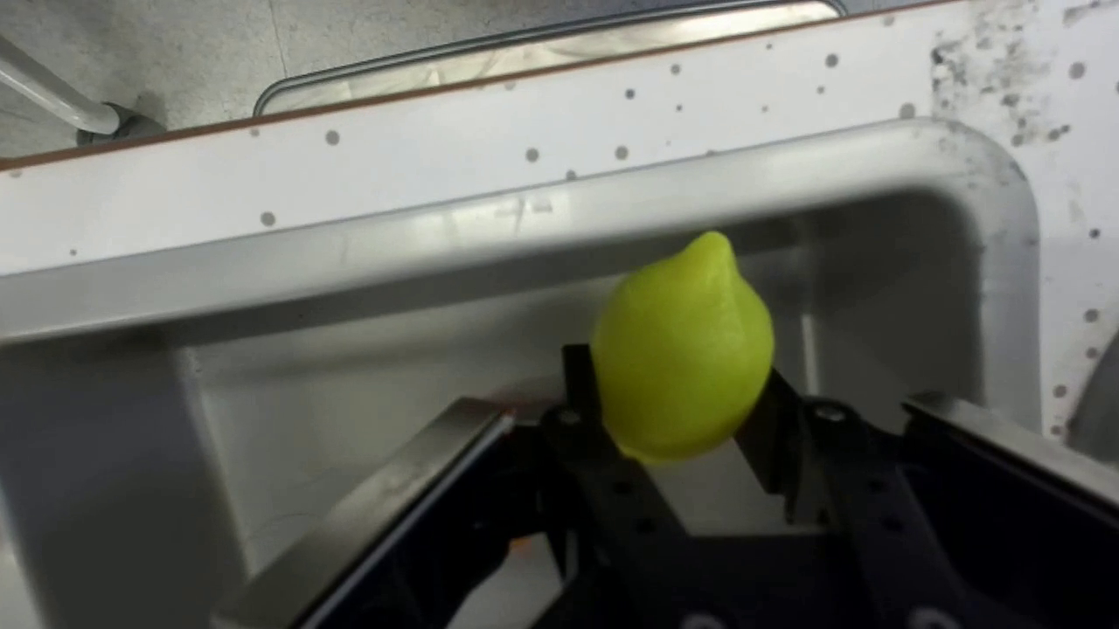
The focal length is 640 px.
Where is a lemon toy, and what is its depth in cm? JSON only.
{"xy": [686, 326], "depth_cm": 13.4}
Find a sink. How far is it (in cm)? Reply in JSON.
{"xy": [489, 231], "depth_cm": 14.4}
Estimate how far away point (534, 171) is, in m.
0.139
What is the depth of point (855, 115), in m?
0.127
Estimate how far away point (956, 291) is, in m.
0.131
